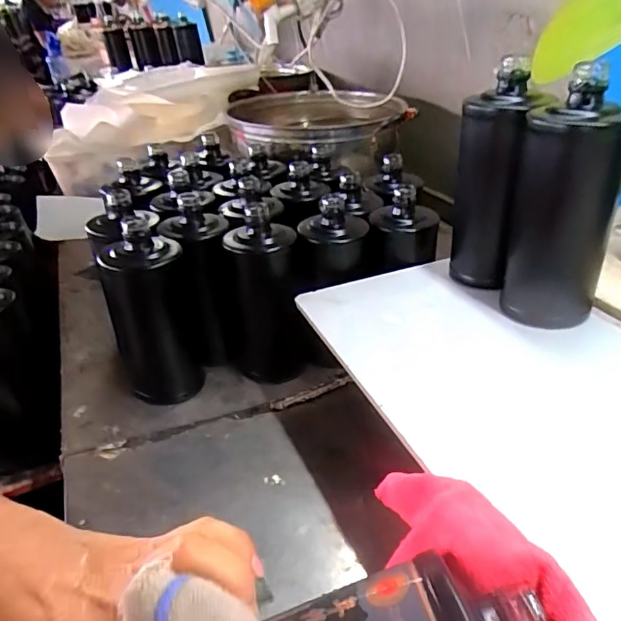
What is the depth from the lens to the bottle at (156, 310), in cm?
54.4
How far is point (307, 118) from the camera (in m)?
0.891
